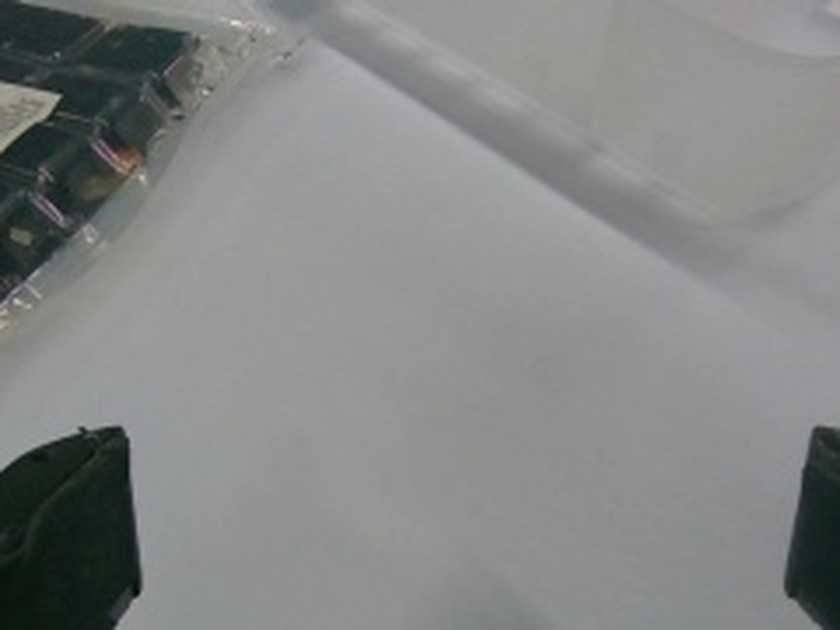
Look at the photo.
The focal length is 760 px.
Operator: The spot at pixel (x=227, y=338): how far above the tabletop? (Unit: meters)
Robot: ~0.00m
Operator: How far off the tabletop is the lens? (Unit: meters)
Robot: ~0.15m
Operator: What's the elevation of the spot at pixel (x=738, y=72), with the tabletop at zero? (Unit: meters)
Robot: ~0.04m
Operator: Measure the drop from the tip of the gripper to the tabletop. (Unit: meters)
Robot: ~0.05m
